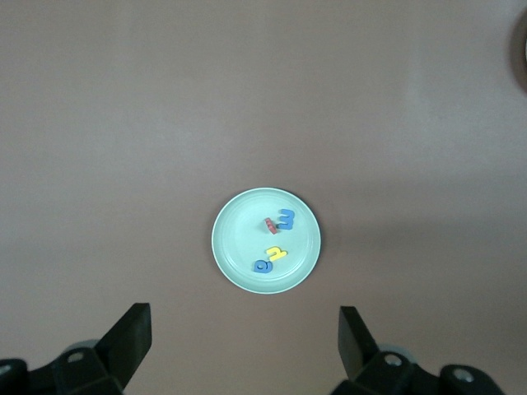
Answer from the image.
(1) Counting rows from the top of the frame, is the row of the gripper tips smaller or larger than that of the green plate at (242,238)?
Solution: The row number is larger for the gripper tips.
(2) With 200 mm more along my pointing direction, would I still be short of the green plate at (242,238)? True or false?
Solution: true
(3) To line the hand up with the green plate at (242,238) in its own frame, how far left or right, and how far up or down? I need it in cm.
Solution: Move the gripper 3.5 cm to the left and 4.8 cm down.
